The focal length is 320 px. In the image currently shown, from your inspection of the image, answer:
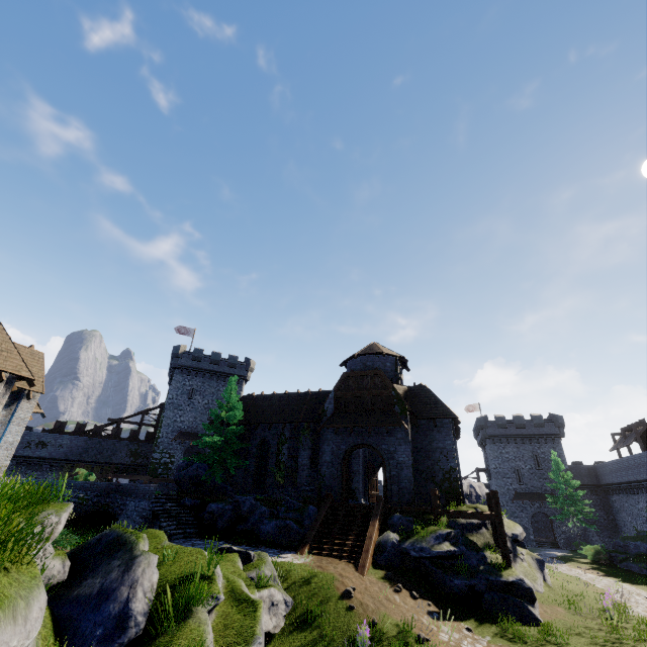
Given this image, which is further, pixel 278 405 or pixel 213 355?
pixel 213 355

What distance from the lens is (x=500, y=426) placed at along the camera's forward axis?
50.2 meters

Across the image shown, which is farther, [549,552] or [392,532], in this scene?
[549,552]

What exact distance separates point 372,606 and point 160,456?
36.9 meters

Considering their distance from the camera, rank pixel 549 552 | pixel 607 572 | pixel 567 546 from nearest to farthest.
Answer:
pixel 607 572, pixel 549 552, pixel 567 546

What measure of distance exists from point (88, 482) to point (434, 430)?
77.3ft

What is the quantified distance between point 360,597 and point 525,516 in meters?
45.9

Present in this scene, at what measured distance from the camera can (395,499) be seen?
2038cm

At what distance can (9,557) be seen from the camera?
4.14m

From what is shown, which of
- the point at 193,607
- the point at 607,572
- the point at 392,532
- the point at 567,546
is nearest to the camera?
the point at 193,607

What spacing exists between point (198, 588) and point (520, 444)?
5396 centimetres

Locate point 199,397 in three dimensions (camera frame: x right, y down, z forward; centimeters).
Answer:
(-1730, 1038, 4519)

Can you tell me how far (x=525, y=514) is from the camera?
45156mm

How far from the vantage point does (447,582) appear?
14055 mm

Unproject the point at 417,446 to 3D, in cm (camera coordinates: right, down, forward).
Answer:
(697, 915, 2411)

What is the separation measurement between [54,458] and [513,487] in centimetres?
5970

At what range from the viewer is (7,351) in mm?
19156

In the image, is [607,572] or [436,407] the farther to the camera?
[607,572]

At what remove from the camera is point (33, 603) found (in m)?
4.04

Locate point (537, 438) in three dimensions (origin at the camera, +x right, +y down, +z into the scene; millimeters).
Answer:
(31973, 17158, 48375)

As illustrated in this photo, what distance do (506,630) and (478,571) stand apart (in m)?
2.17

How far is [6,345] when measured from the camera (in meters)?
19.4

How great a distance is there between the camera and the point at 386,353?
28.7m
